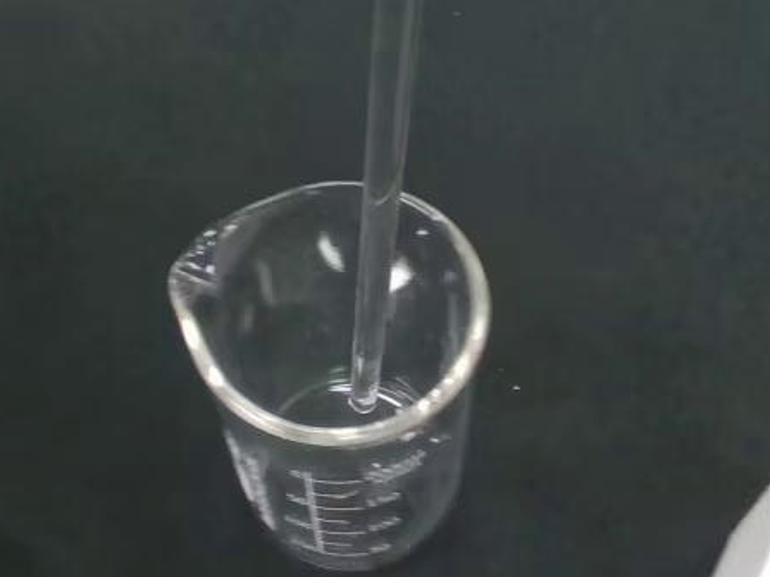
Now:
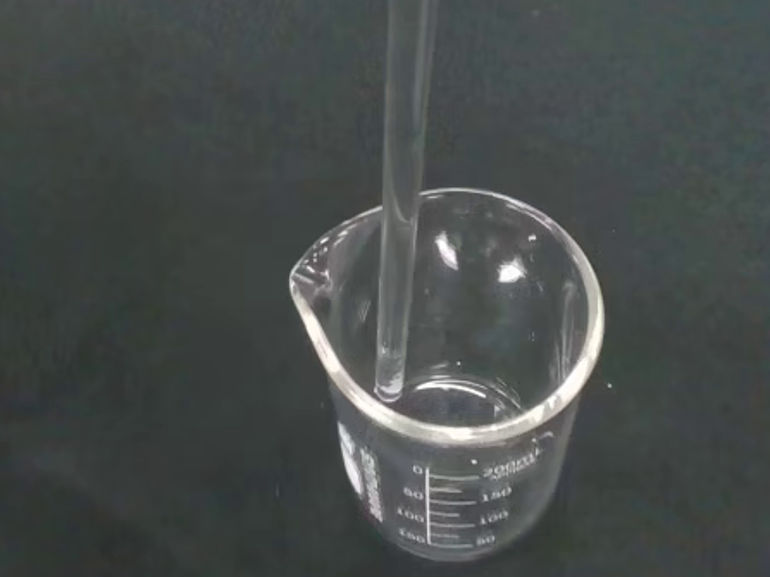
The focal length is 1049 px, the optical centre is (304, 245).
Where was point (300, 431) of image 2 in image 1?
[201, 438]
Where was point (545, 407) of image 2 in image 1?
[429, 405]
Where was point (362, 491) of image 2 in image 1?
[253, 499]
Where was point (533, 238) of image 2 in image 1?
[421, 234]
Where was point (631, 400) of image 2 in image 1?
[538, 402]
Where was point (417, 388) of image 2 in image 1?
[321, 392]
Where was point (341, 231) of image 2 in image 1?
[229, 224]
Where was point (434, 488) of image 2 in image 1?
[319, 493]
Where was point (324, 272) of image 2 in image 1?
[209, 269]
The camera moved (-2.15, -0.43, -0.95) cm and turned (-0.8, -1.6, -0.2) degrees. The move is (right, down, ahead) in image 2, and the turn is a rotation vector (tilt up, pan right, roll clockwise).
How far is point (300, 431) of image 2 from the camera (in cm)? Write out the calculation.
Same point in image 1: (201, 438)
Lens distortion: small
Corrected for the turn = (201, 438) rotated by (0.8, 1.6, 0.2) degrees = (230, 422)
Disparity in x = 230 - 300 = -70 px
Pixels from centre = 230 - 304 = -74 px
Depth = (focal length * move right - pixels from centre * move ahead) / disparity = (1049 * (-2.15) - (-74) * (-0.95)) / (-70) = (-2255.35 - 70.3) / (-70) = -2325.65 / (-70) = 33.2 cm
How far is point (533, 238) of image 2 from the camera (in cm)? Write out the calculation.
Same point in image 1: (421, 234)
Lens distortion: small
Corrected for the turn = (421, 234) rotated by (0.8, 1.6, 0.2) degrees = (451, 220)
Disparity in x = 451 - 533 = -82 px
Pixels from centre = 451 - 304 = 147 px
Depth = (focal length * move right - pixels from centre * move ahead) / disparity = (1049 * (-2.15) - 147 * (-0.95)) / (-82) = (-2255.35 - (-139.65)) / (-82) = -2115.7 / (-82) = 25.8 cm
